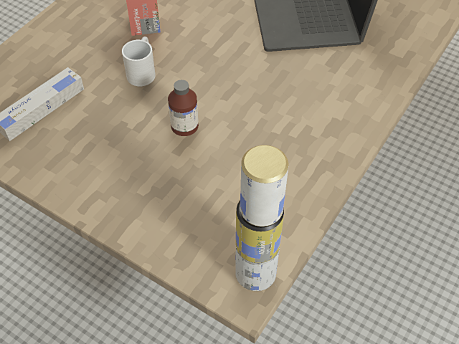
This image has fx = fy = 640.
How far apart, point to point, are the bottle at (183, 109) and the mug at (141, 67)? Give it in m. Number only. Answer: 0.18
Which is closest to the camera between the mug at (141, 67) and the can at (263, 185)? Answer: can
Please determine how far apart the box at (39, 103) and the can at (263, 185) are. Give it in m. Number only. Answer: 0.68
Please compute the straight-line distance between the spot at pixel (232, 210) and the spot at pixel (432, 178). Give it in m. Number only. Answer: 1.01
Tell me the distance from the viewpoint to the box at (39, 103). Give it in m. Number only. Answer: 1.36
